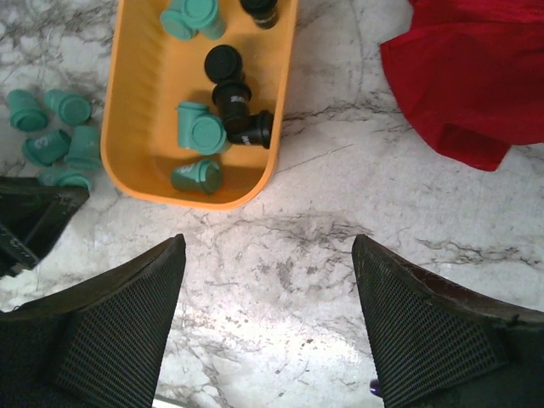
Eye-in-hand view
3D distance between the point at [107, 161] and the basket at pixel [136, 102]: 7.1 cm
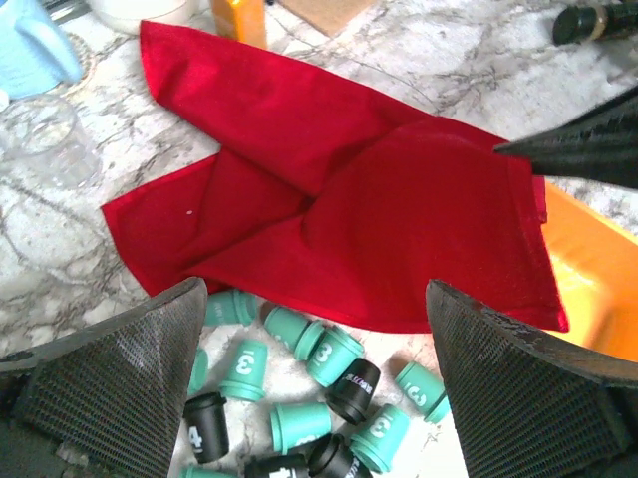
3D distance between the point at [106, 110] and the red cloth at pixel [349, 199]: 28.4 cm
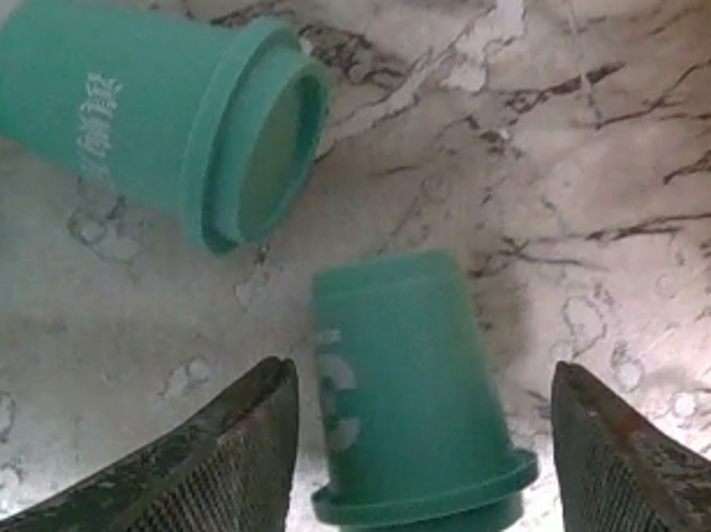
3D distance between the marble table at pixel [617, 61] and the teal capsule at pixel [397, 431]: 7.5 cm
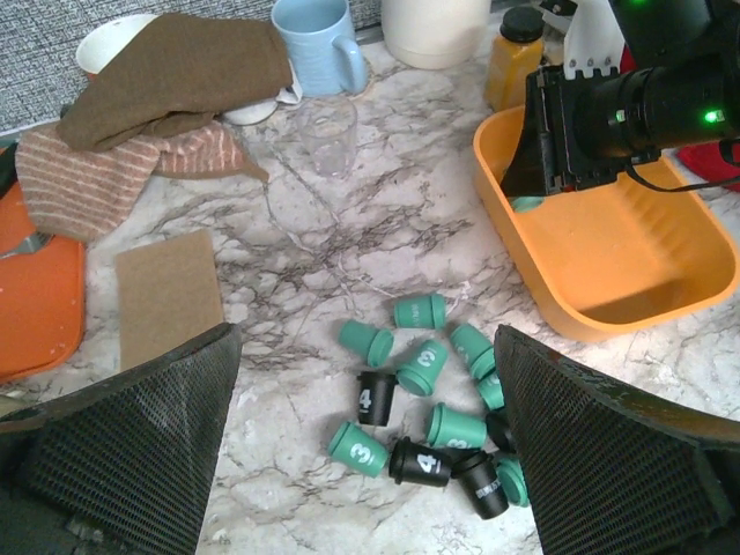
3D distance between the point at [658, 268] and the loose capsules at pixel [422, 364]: 25.4 cm
